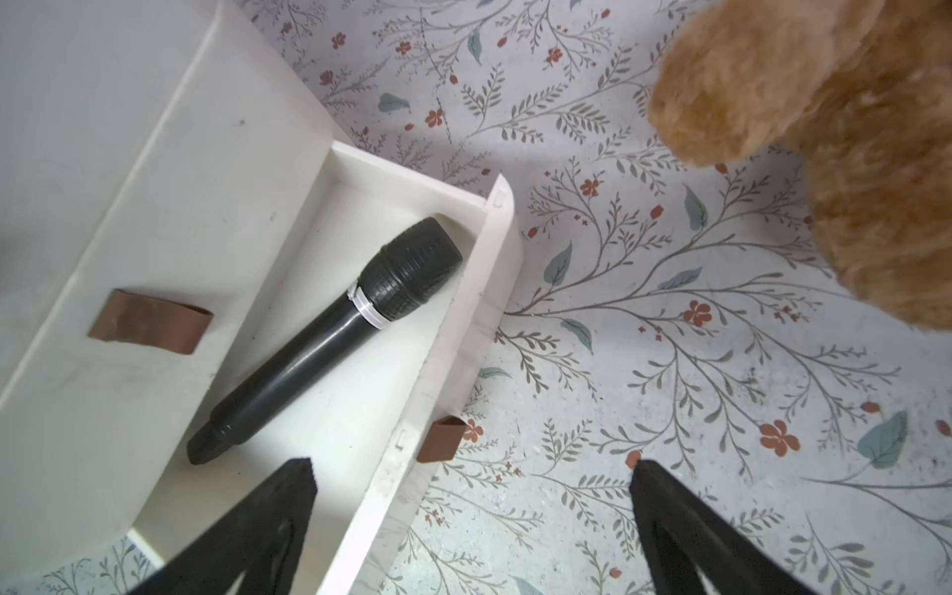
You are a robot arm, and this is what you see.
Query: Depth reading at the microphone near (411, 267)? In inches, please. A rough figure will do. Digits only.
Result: 8
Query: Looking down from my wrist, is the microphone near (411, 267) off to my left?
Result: yes
